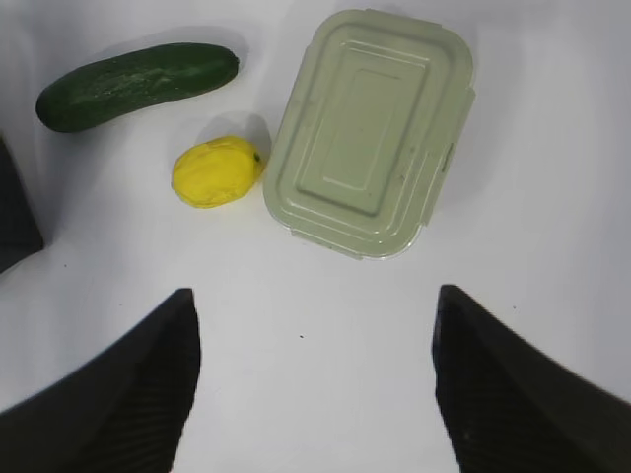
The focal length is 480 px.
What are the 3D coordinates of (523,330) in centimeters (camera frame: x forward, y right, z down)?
(30.8, 13.0, 7.1)

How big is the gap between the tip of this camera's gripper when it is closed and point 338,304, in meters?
0.22

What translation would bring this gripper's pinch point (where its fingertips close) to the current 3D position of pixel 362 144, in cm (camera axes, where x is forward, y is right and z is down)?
(16.2, 2.7, -6.9)

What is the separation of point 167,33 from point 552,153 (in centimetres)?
30.2

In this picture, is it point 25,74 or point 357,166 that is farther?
point 25,74

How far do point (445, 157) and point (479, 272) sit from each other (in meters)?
0.09

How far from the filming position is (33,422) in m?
0.07

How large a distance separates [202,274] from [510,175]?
0.759 ft

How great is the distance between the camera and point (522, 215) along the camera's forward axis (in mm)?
311

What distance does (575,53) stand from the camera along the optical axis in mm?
308

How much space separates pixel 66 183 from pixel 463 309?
1.292 ft

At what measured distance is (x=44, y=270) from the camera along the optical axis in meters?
0.41

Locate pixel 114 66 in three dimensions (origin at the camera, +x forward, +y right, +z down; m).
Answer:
(0.354, -0.147, -0.111)

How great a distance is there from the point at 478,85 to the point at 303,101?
0.396 feet

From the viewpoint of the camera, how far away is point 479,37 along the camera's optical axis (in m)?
0.32

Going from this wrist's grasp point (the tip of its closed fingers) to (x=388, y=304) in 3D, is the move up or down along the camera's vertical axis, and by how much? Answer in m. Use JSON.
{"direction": "down", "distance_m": 0.033}

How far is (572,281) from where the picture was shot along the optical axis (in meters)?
0.30

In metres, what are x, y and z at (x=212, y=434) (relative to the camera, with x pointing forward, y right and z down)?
(0.363, -0.078, 0.161)

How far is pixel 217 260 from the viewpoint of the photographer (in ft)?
1.21

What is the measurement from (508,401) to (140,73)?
342 mm

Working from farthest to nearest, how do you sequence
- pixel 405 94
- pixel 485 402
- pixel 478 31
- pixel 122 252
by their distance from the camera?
pixel 122 252, pixel 478 31, pixel 405 94, pixel 485 402

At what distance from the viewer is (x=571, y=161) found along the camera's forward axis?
305mm

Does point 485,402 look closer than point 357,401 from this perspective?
Yes

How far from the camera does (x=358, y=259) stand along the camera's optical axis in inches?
13.34

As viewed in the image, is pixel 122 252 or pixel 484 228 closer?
pixel 484 228

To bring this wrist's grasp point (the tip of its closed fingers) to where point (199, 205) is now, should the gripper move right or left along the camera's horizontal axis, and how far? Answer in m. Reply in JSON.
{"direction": "left", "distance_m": 0.083}

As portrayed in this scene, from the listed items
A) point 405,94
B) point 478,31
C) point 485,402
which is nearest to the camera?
point 485,402
